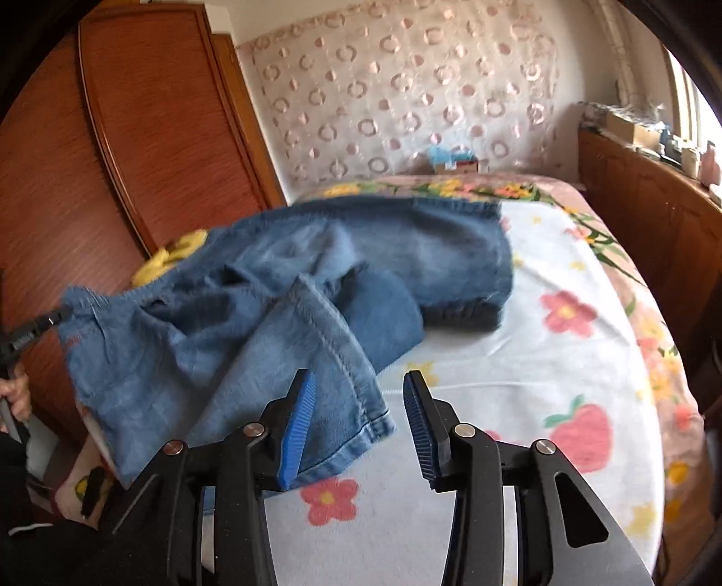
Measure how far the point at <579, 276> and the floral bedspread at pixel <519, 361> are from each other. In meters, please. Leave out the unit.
0.121
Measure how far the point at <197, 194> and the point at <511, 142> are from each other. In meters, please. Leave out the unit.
1.895
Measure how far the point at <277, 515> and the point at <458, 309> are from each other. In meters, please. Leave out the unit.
0.178
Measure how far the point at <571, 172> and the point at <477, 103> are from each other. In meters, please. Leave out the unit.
0.833
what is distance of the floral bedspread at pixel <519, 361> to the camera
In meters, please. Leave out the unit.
0.155
